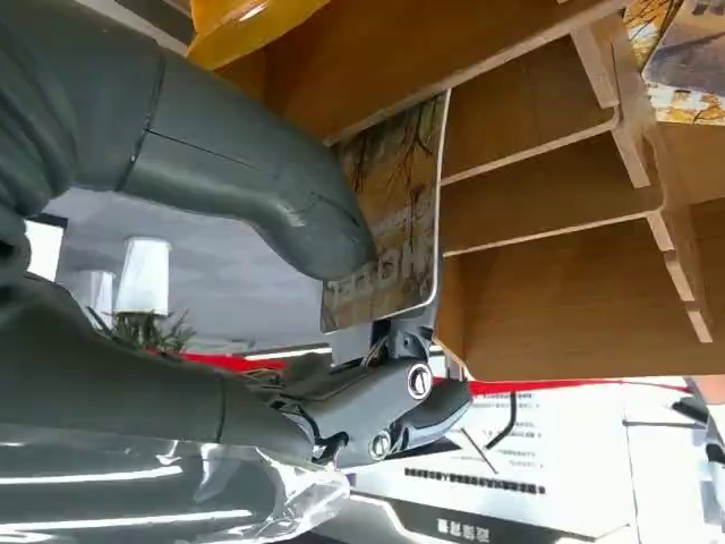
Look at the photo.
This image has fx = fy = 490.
please estimate depth for the surface at x=555, y=500
Give it in centimetres. A rough figure will do. Spell it out.
Four hundred ninety-one centimetres

I need the actual distance from the surface at x=555, y=500 to the surface at x=488, y=511, not the on-screen one. Give it in centimetres. A rough figure will do. Spell it out.
Seventy-eight centimetres

Under 500 centimetres from the camera, the surface at x=144, y=296?
Yes

What distance separates the surface at x=548, y=484 from the camera, in centimetres? A rough figure will do. Spell it out.
Four hundred ninety-nine centimetres

What depth does the camera see the surface at x=458, y=504 at, in centimetres? A rough figure will do. Spell it out.
Five hundred fifty-three centimetres

400 centimetres: is the surface at x=488, y=511 farther than that from the camera?
Yes

How far do you reckon the surface at x=548, y=484 is from the surface at x=458, y=504, in centimetres? A rough figure will do. Spell it out.
One hundred ten centimetres

